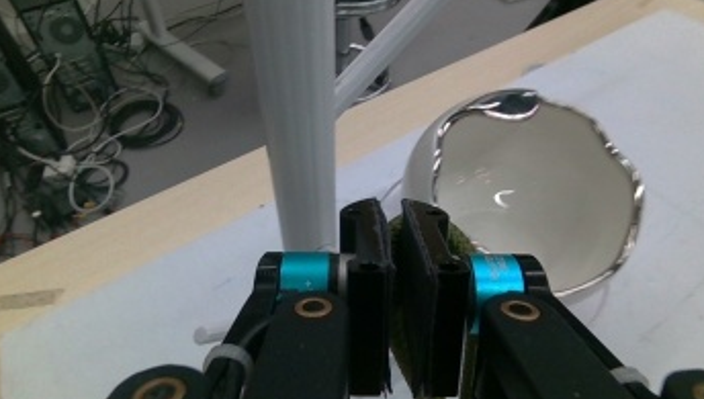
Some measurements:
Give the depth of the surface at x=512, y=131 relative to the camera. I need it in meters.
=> 0.28 meters
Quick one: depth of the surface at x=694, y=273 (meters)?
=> 0.32 meters
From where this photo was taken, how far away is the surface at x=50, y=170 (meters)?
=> 1.24 meters
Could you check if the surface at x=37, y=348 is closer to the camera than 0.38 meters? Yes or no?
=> Yes
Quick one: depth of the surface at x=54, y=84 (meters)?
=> 1.33 meters
